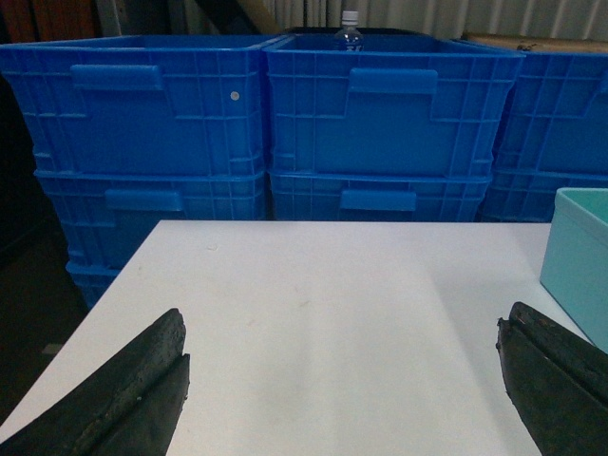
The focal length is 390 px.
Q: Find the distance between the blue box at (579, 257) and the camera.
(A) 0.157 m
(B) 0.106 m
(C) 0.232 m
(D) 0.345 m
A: (D)
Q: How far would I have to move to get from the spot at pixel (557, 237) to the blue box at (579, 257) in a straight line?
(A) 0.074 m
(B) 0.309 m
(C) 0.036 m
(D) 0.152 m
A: (C)
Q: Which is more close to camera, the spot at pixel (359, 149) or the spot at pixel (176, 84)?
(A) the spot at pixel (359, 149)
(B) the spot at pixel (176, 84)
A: (B)
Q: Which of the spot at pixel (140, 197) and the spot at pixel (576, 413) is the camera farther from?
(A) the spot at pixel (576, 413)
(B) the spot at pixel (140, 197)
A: (B)
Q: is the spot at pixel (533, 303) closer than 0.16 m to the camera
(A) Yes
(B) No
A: (B)
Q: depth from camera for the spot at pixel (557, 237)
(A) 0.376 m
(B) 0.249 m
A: (A)
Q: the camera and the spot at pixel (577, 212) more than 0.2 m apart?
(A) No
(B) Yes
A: (B)
